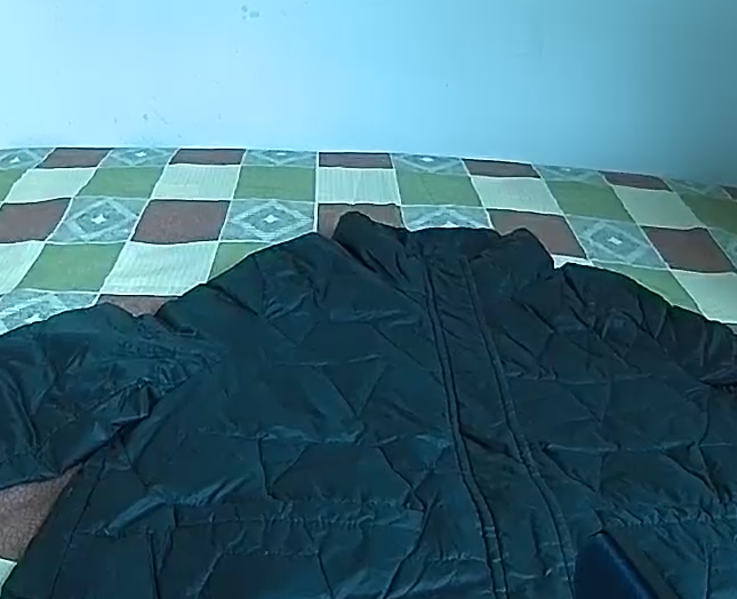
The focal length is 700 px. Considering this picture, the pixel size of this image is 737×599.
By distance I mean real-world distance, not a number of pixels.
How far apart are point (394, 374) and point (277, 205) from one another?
0.352m

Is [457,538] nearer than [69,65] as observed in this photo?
Yes

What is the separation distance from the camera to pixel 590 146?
3.159 feet

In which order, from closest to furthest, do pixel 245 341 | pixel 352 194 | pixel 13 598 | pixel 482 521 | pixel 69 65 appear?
pixel 13 598 → pixel 482 521 → pixel 245 341 → pixel 352 194 → pixel 69 65

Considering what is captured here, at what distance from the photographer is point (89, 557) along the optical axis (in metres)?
0.322

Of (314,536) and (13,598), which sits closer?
(13,598)

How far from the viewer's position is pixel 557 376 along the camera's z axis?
0.517m

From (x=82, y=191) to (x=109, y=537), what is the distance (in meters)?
0.586

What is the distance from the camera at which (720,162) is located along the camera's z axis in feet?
3.160

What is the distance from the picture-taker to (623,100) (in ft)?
3.059

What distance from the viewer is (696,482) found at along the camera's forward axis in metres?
0.412

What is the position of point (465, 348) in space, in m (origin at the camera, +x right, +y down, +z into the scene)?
(0.075, 0.037, 0.541)

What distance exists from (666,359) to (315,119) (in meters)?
0.599

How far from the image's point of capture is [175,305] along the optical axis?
1.874ft

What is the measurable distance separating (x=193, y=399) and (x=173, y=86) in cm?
62.9

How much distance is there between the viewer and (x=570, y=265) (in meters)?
0.653

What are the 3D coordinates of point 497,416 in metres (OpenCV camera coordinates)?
(0.088, 0.078, 0.468)

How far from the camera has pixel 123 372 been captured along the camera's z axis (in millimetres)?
464

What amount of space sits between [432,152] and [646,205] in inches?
11.94

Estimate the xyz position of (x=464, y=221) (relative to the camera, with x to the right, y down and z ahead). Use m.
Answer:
(0.107, -0.087, 0.778)

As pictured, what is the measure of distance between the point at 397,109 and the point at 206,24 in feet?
0.940

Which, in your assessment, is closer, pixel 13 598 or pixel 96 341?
pixel 13 598

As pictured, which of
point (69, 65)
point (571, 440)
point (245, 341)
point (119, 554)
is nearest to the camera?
point (119, 554)
